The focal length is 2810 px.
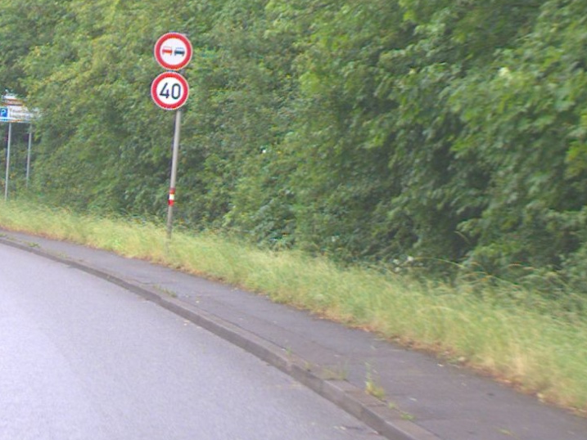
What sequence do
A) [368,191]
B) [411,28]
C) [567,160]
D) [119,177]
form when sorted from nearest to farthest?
[567,160] → [411,28] → [368,191] → [119,177]

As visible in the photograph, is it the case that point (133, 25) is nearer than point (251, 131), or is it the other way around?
point (251, 131)

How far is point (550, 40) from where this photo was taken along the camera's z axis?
2612 cm

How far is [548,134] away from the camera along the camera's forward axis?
1086 inches

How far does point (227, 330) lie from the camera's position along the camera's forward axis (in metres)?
27.4

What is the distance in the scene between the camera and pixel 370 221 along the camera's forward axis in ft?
132

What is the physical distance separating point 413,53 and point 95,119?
41.2m

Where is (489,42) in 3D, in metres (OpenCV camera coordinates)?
(2.08, -1.87, 30.02)

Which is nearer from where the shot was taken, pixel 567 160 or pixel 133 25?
pixel 567 160

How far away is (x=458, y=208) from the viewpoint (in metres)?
33.7

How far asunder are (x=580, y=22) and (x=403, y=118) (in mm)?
9266

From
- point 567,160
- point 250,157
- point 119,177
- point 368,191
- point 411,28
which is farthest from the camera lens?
point 119,177

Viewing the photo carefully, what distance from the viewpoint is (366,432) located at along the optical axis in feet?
56.4

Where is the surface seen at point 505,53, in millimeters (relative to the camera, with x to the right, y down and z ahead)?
(2251, -1762, 29963)

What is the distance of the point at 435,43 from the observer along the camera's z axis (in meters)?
30.5

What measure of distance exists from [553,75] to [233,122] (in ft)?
86.5

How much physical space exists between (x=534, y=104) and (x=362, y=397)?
663 cm

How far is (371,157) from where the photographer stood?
3923 cm

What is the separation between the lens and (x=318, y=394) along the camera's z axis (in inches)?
785

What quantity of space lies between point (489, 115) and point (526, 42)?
35.6 inches

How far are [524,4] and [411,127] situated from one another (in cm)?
400

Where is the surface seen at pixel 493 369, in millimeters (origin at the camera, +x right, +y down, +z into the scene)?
(1509, 1125, 21358)
